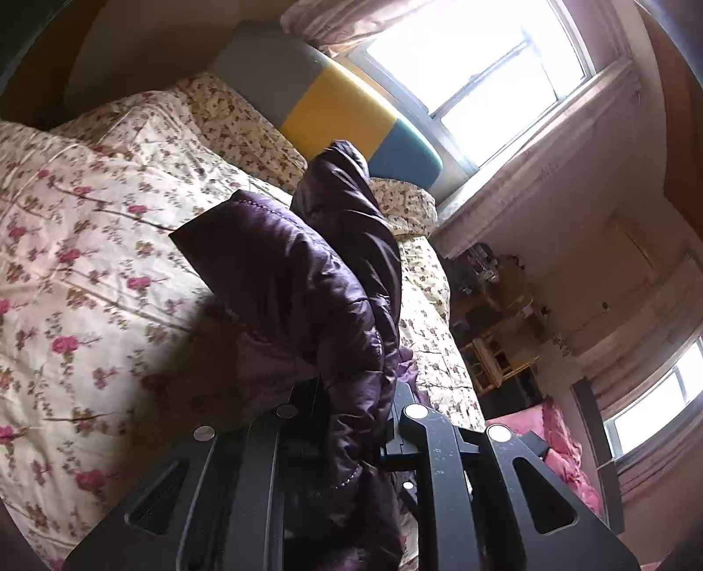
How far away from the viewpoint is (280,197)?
0.653 m

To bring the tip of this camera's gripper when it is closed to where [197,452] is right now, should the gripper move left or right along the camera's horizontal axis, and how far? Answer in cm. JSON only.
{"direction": "left", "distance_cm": 4.3}

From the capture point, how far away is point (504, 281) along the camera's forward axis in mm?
1963

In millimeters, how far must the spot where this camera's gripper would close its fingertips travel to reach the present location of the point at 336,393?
52

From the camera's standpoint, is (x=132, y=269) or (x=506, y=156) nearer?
(x=132, y=269)

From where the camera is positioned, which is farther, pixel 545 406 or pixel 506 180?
pixel 545 406

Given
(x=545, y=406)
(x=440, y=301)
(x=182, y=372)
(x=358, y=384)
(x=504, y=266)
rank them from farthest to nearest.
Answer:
(x=504, y=266) → (x=545, y=406) → (x=440, y=301) → (x=182, y=372) → (x=358, y=384)

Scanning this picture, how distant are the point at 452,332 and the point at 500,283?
1.907 feet

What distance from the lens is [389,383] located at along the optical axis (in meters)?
0.085

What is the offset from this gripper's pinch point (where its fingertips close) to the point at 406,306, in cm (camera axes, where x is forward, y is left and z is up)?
(53.5, -13.8, 0.5)

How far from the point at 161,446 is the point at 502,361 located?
6.933 feet

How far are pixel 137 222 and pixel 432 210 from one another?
3.996 feet

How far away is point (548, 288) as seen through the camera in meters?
2.248

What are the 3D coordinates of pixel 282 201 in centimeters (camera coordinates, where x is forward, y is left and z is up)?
(64.7, 17.4, 23.7)

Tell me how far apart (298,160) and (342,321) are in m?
0.929

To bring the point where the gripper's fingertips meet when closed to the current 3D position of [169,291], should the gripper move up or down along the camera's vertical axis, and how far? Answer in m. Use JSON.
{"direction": "up", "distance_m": 0.039}

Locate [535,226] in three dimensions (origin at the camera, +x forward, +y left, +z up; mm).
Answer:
(1810, -1518, 561)

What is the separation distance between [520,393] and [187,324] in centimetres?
268.6

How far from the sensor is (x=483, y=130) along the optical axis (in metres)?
1.293

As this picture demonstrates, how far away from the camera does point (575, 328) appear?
2.010m

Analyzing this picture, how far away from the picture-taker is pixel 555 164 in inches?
46.19

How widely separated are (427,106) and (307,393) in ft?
5.261

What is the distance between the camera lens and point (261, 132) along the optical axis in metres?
0.775

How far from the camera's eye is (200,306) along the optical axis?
0.290 meters

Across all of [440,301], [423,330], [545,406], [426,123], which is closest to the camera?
[423,330]

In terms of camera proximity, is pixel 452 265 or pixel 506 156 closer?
pixel 506 156

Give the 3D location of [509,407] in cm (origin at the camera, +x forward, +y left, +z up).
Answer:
(202.2, -145.5, -103.5)
